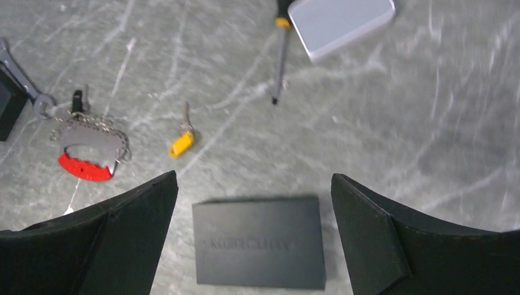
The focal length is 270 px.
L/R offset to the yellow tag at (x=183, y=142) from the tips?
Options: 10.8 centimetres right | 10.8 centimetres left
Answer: 10.8 centimetres left
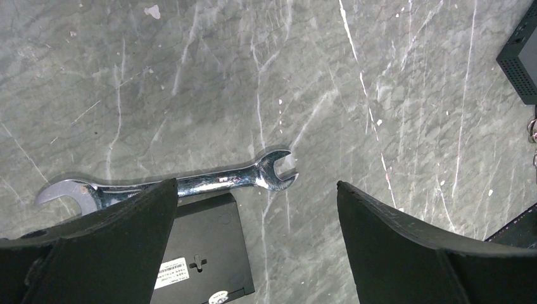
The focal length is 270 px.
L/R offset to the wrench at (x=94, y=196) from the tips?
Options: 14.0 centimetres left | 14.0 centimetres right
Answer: 14.0 centimetres left
